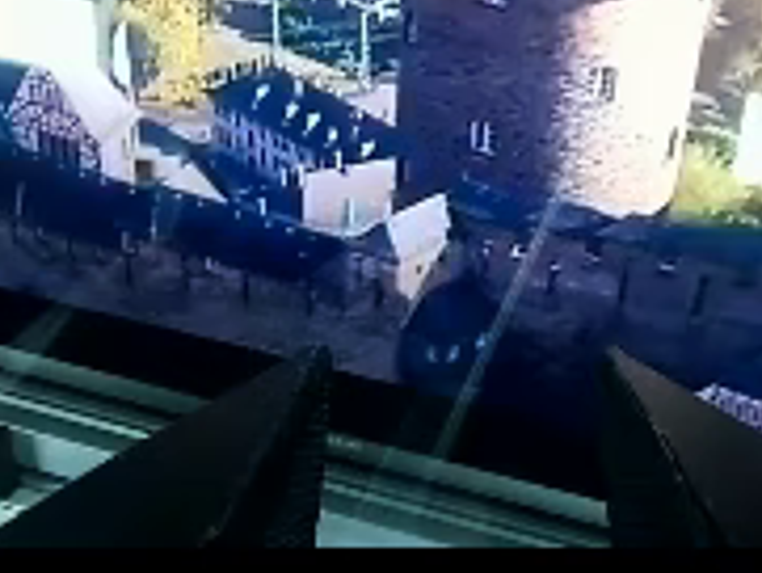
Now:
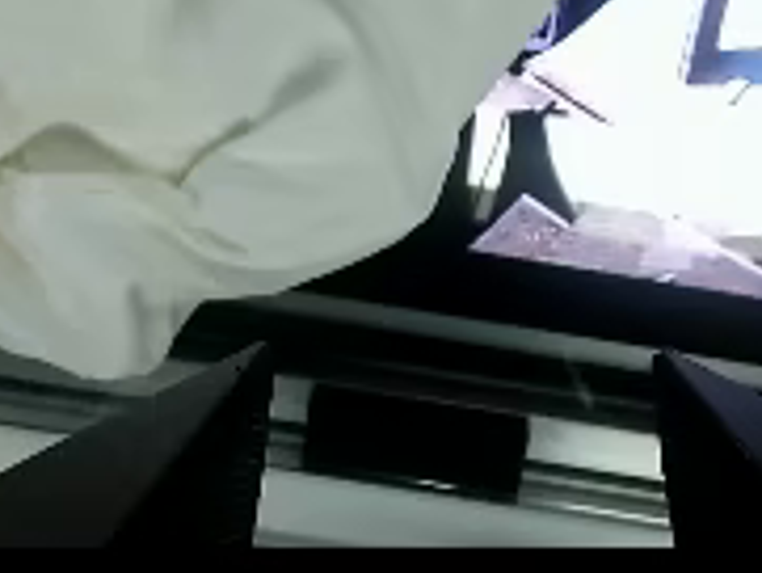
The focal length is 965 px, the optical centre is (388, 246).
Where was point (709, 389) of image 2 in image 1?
on the gripper
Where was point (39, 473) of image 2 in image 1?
on the gripper
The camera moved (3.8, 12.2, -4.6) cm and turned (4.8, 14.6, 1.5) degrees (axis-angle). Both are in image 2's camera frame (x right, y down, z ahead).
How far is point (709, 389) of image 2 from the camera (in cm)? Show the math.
Same point in image 1: it moves with the camera, so can't triangulate
Depth by eye ≈ 16.0 cm
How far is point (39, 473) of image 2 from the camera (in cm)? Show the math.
Same point in image 1: it moves with the camera, so can't triangulate
Depth by eye ≈ 11.8 cm
